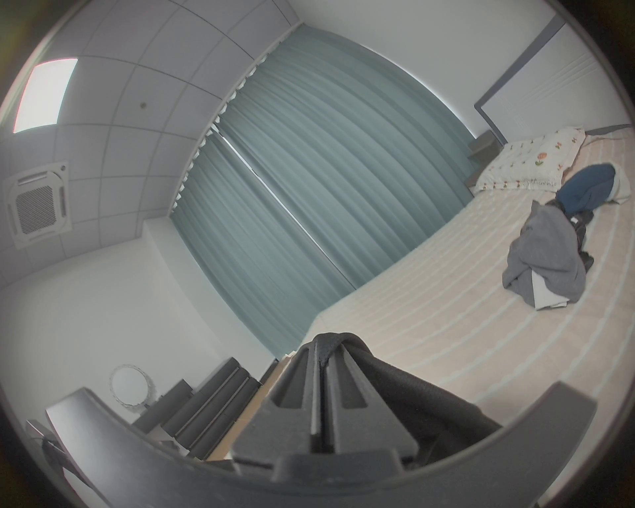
- How much further from the lens than point x=364, y=119 is point x=248, y=302?
- Point x=248, y=302 is 0.92 meters farther back.
- Report the point-to-point distance between point x=458, y=291 and point x=340, y=190.
- Around 1.18 meters.
- From the camera, how far is point x=233, y=225?
- Close to 1.85 meters.
- Point x=415, y=302 — depth?
- About 0.59 meters.
- Does point x=340, y=190 fall at a range of less than 0.7 meters from the camera? Write 1 for yes and 0 for no.
- 0
- how far point x=248, y=302 from point x=415, y=302
- That's roughly 2.02 meters.
